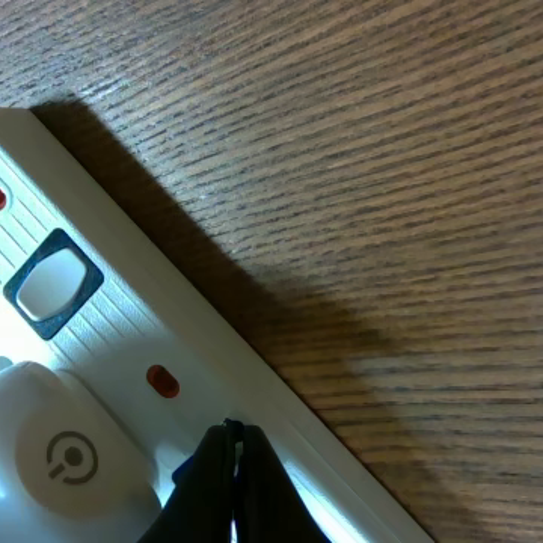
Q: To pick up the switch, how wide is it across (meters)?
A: 0.011
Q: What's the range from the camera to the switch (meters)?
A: 0.107
